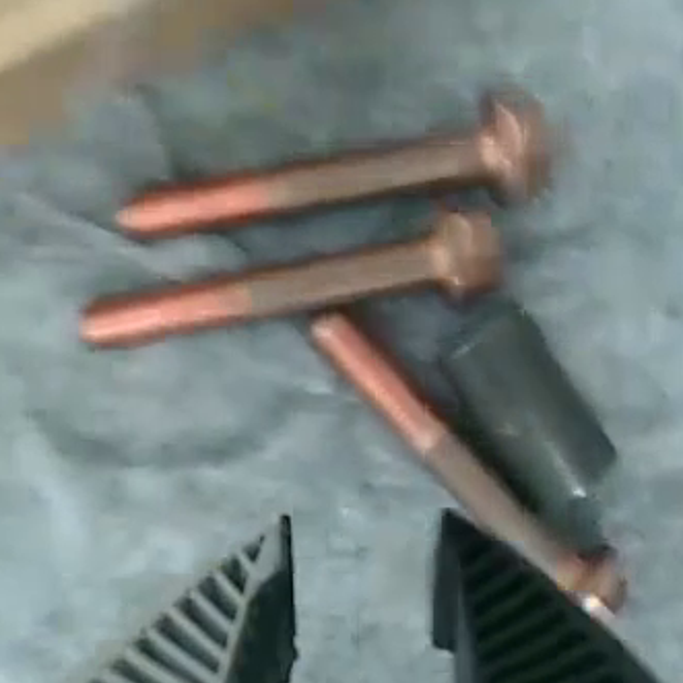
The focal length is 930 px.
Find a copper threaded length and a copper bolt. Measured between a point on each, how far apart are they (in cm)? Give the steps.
Copper threaded length: at (459, 256), depth ~ 15.6 cm
Copper bolt: at (595, 584), depth ~ 16.5 cm
Difference in the image plane ~ 6.1 cm
Depth difference = 16.5 - 15.6 = 0.9 cm
Straight-line distance = sqrt(difference in the image plane**2 + depth difference**2) = sqrt(6.1**2 + 0.9**2) = 6.2 cm
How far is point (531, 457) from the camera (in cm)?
15.9
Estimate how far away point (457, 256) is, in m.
0.156
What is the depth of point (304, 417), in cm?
16.9
